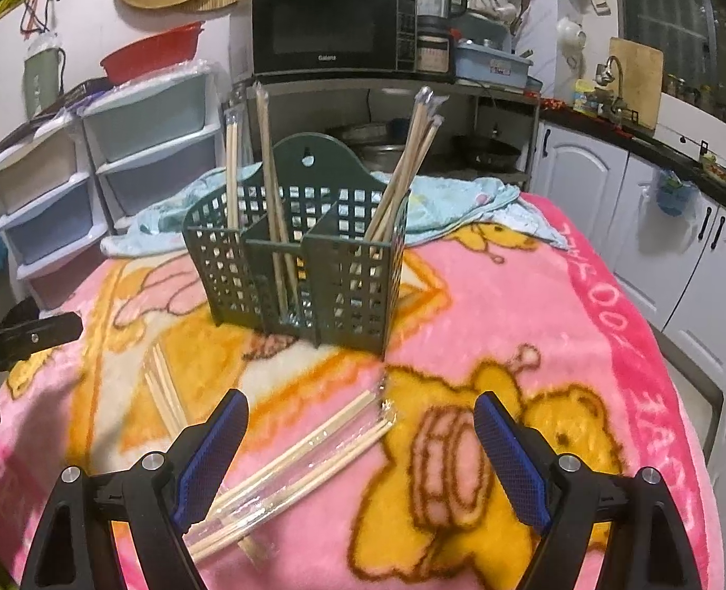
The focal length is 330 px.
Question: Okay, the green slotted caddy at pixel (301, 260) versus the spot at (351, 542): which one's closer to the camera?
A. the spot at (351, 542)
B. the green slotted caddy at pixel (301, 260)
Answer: A

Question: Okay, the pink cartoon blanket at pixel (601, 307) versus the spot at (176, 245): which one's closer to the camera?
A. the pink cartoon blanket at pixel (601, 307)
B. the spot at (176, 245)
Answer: A

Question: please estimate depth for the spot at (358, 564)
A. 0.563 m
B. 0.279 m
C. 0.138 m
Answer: C

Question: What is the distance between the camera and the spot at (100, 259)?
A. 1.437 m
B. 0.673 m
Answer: B

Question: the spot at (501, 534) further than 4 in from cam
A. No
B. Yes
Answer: B

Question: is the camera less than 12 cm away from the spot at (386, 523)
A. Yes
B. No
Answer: B

